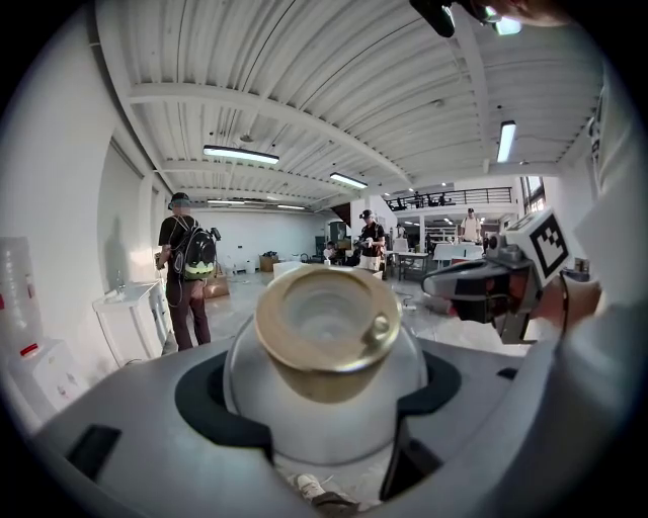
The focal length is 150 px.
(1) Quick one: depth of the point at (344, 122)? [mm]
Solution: 1895 mm
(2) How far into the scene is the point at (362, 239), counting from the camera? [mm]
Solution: 2990 mm
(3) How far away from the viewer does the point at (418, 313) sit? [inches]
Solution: 92.7 in
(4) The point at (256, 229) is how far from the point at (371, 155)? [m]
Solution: 5.090 m
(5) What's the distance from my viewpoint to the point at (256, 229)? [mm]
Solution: 5973 mm
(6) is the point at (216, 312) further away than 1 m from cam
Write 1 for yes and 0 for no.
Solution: 1
